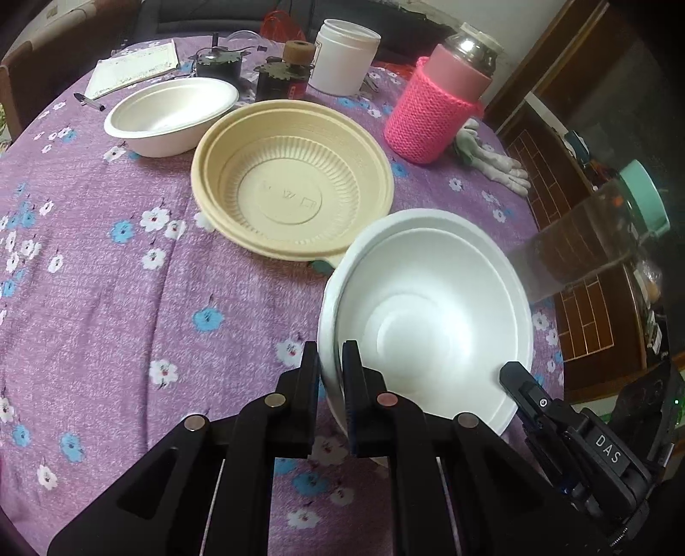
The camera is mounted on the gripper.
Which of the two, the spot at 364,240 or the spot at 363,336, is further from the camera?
The spot at 363,336.

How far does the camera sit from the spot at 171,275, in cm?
16.0 centimeters.

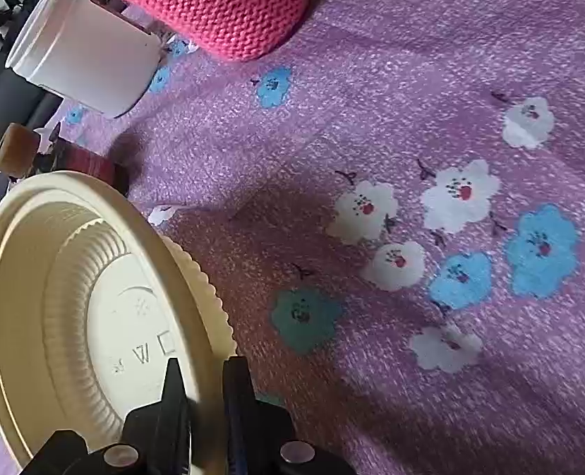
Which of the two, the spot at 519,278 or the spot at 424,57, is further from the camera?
The spot at 424,57.

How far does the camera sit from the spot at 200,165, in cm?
22.4 centimeters.

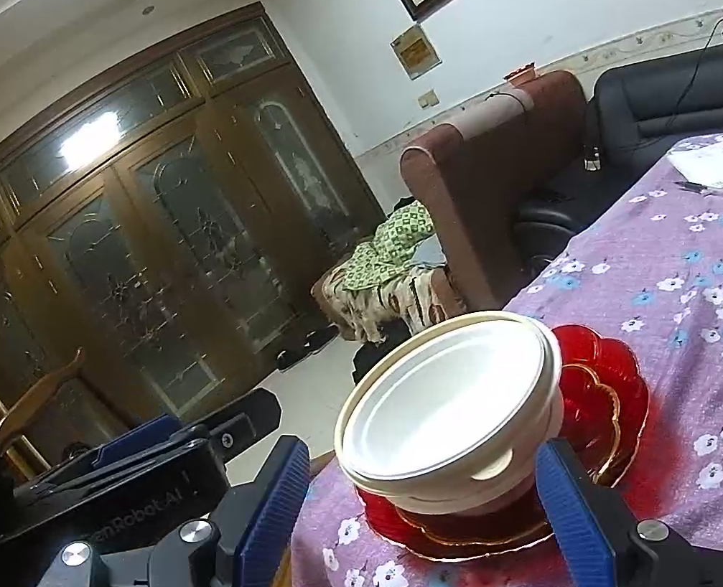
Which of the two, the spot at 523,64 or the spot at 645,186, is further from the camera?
The spot at 523,64.

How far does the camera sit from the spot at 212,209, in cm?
302.2 centimeters.

